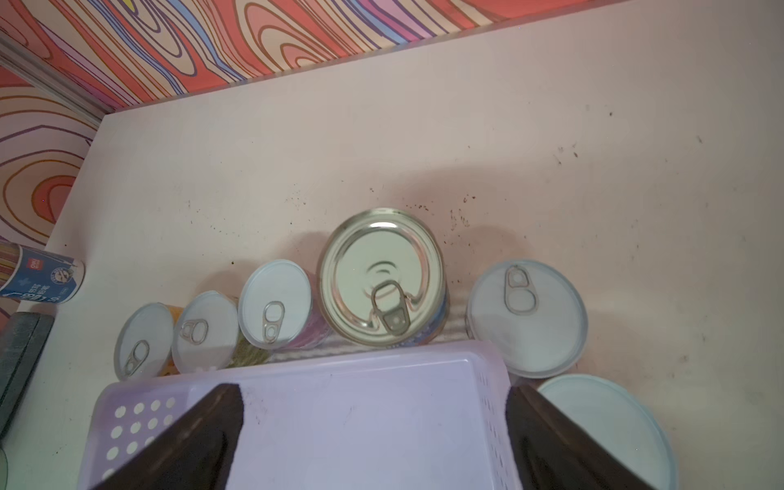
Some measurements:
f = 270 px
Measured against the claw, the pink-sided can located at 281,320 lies left.
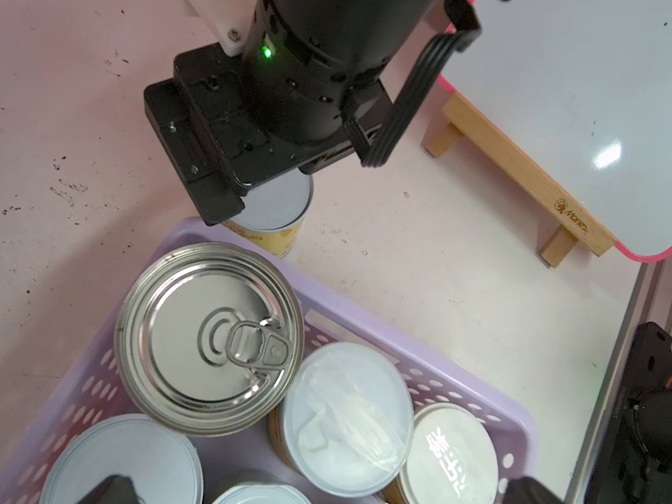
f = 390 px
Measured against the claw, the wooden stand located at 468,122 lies right.
